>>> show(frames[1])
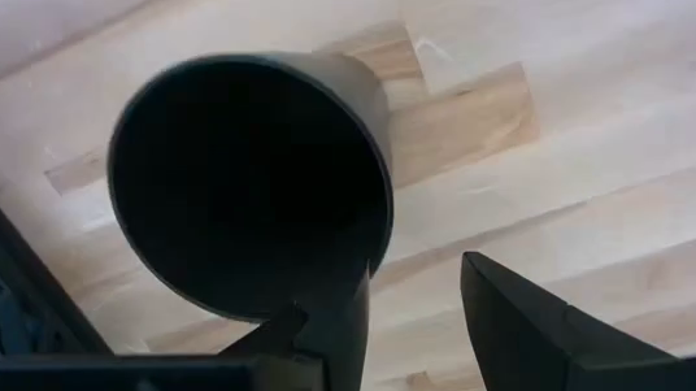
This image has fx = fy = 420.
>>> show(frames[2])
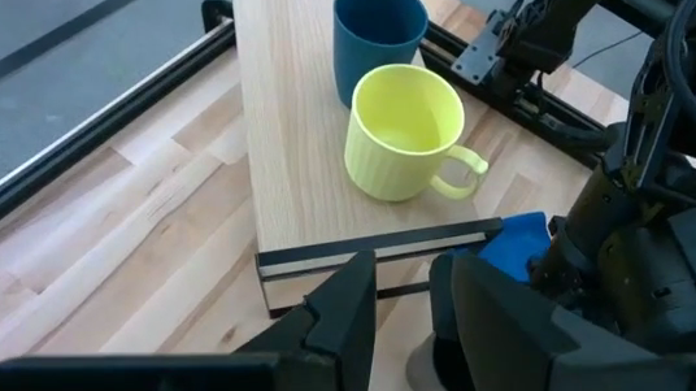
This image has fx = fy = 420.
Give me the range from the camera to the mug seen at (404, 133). roughly 0.378m
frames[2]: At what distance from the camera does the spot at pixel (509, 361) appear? roughly 0.069m
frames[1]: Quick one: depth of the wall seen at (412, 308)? roughly 0.276m
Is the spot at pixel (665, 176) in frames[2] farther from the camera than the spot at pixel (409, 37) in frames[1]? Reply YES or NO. NO
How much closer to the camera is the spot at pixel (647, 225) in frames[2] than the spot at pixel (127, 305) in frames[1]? 0.125m
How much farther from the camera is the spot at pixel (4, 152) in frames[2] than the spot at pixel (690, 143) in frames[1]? 1.218m
